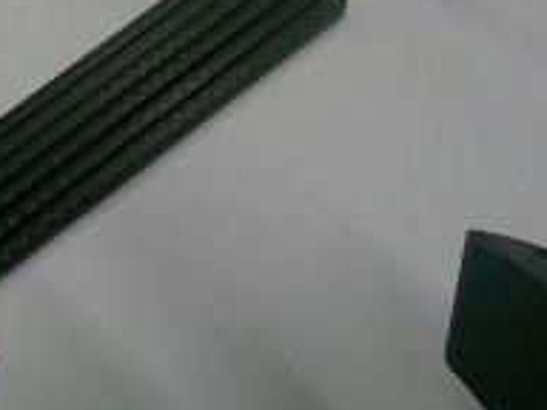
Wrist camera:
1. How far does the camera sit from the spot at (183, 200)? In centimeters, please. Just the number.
14.8
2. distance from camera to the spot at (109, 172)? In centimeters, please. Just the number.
14.4
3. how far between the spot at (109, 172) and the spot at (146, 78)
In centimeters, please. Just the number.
3.1
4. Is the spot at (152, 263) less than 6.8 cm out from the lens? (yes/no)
No
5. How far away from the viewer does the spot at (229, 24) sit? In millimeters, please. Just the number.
174
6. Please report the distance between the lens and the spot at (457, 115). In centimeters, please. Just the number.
17.3
